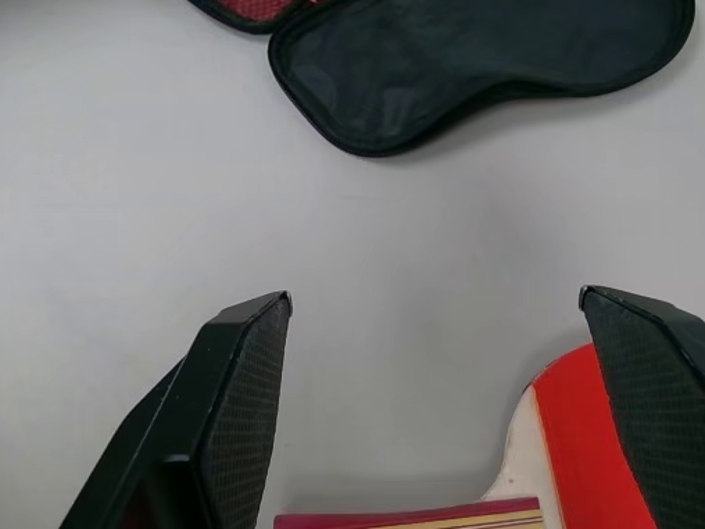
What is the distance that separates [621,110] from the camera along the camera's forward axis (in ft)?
0.998

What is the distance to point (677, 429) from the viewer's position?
0.230 ft

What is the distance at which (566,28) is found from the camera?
31.7cm

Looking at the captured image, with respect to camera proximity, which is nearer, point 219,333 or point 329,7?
point 219,333

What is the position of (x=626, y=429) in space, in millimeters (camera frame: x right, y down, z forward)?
(46, 27, 89)

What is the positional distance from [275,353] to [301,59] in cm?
24.5

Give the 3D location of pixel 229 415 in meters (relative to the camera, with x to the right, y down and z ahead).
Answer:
(-0.016, 0.019, 0.071)

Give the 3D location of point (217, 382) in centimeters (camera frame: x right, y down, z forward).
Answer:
(-1.7, 1.5, 7.0)

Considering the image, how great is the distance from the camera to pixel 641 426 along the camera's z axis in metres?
0.081

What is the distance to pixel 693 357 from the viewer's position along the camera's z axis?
6.9 cm

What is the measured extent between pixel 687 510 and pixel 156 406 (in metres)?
0.069

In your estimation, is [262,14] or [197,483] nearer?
[197,483]

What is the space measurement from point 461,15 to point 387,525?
0.908 ft

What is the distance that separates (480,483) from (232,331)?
17.6 centimetres

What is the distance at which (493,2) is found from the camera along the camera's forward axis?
0.325 meters

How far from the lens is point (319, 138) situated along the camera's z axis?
0.952 feet

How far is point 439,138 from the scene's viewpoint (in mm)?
290

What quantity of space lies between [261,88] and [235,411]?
0.262m

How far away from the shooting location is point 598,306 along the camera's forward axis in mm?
100

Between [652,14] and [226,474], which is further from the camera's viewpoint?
[652,14]

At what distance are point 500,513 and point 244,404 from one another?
15.0cm
